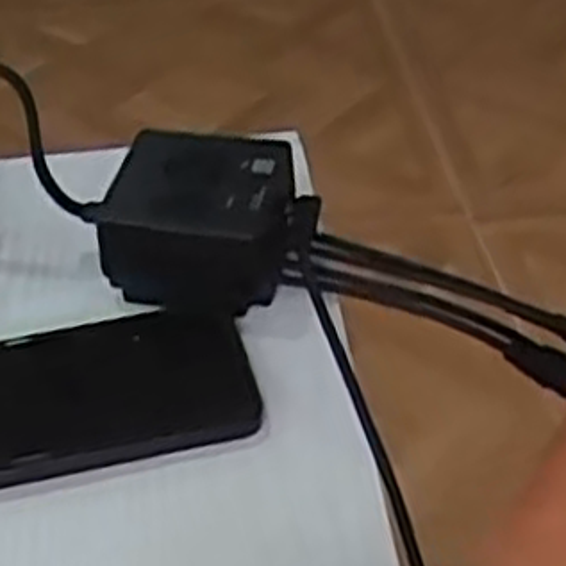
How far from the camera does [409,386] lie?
155.4 cm

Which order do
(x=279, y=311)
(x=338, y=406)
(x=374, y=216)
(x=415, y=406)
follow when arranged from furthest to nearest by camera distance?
(x=374, y=216) → (x=415, y=406) → (x=279, y=311) → (x=338, y=406)

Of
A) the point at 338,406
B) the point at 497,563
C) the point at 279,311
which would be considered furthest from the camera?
the point at 279,311

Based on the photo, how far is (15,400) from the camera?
467 millimetres

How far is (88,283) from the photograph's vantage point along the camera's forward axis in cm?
54.2

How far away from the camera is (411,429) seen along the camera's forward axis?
1.555m

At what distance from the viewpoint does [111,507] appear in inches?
17.45

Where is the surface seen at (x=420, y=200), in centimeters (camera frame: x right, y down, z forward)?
(23.6, -14.2, 198.6)

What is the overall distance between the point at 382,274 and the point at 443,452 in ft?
3.492

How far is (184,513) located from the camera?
1.449ft

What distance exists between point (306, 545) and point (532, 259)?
4.306 feet

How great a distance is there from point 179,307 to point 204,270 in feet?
0.070

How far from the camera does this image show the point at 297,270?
535 mm

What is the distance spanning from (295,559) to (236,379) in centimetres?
9.6

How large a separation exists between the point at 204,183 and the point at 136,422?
0.120 metres

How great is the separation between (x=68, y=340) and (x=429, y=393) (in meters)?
1.106

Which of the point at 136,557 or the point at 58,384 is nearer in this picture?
the point at 136,557

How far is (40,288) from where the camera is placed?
0.540m

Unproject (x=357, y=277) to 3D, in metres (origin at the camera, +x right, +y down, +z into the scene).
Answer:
(0.035, -0.003, 0.536)

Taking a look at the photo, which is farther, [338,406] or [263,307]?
[263,307]

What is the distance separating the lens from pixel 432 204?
195.8 centimetres

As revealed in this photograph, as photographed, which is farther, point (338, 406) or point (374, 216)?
point (374, 216)

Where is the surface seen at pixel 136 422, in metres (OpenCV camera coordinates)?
(-0.059, 0.056, 0.463)
